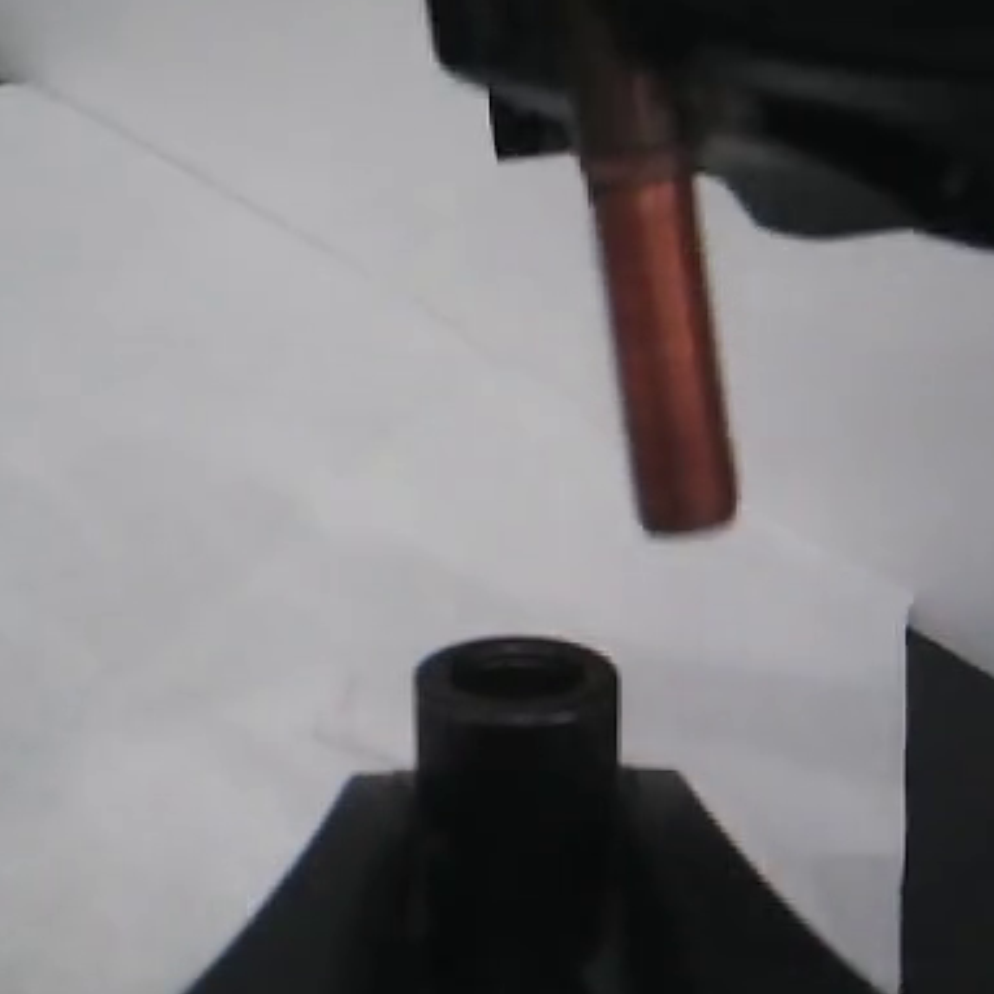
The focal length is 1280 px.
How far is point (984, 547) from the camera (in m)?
0.62
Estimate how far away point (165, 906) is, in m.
0.35
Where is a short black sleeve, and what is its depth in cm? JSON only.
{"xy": [516, 794], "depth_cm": 10.2}
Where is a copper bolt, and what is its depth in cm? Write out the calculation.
Position in the image: (662, 329)
Edge pixels: (597, 240), (699, 223)
Apparent size = √((699 − 597)² + (240 − 223)²) = 103 px
Real size ≈ 1.1 cm
Depth = focal length × real size ÷ apparent size = 1280 × 1.1 ÷ 103 = 13.7 cm
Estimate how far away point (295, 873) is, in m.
0.10
